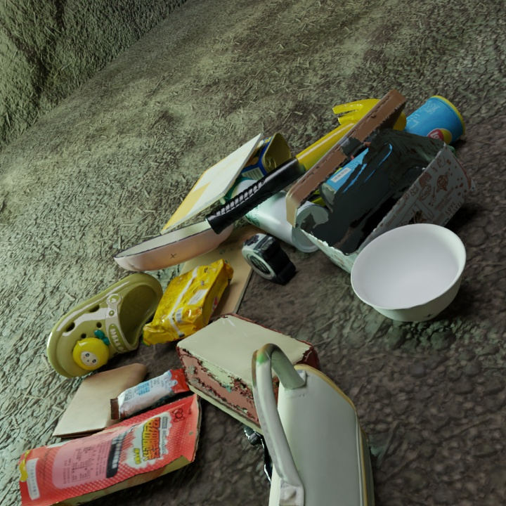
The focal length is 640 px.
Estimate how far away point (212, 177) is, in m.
1.054
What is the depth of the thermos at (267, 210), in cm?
95.0
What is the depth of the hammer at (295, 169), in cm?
89.9
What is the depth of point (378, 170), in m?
0.685
